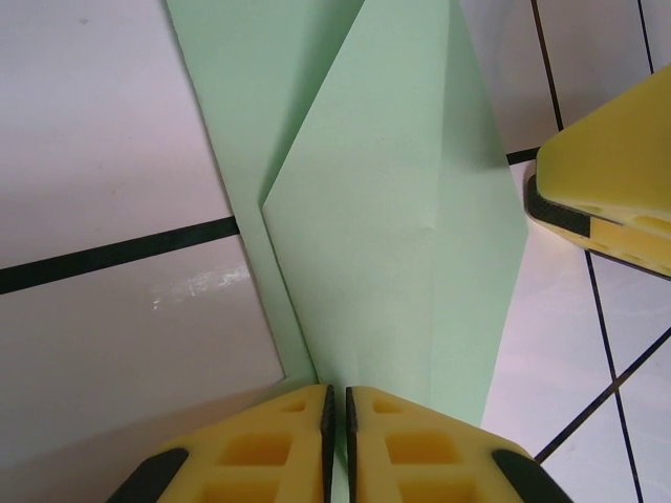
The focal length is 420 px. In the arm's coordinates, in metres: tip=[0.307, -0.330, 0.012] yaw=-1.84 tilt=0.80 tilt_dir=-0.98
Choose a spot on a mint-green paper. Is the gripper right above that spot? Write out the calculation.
Mint-green paper: pixel (392, 225)
Spot straight below the gripper: (330, 401)
Offset right in the picture ≈ 0.018 m
Offset up in the picture ≈ 0.043 m
Picture right, in the arm's axes = (cos(yaw), sin(yaw)) = (cos(-1.84), sin(-1.84)) = (-0.266, -0.964)
Picture up, in the arm's axes = (-sin(yaw), cos(yaw)) = (0.964, -0.266)
Move = offset right × picture right + offset up × picture up = 0.018 × (-0.266, -0.964) + 0.043 × (0.964, -0.266) = (0.037, -0.029) m
New position = tip + move = (0.307, -0.330) + (0.037, -0.029) = (0.344, -0.359) m
Distance to move = √(0.037² + (-0.029)²) = 0.047 m
Lined up (within 0.02 m)? 0.047 ≥ 0.02, so no
